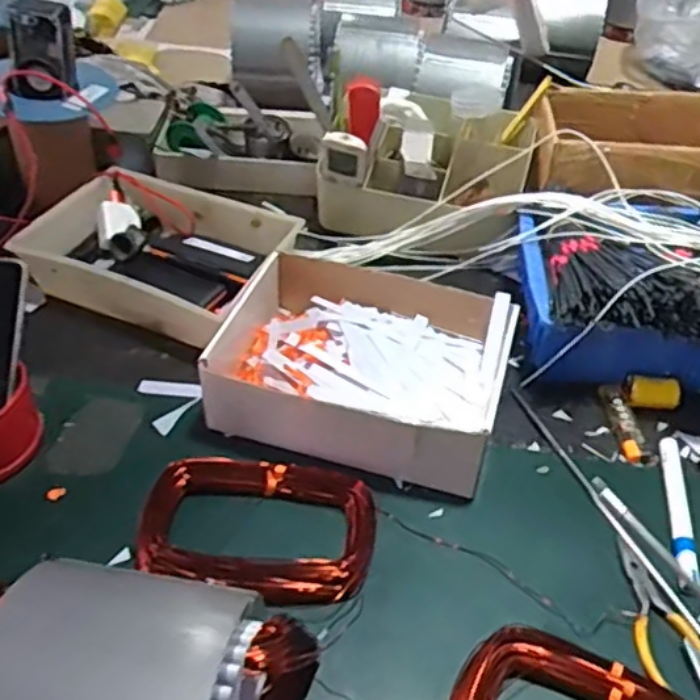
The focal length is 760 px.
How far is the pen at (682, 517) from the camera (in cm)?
63.0
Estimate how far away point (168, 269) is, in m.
0.763
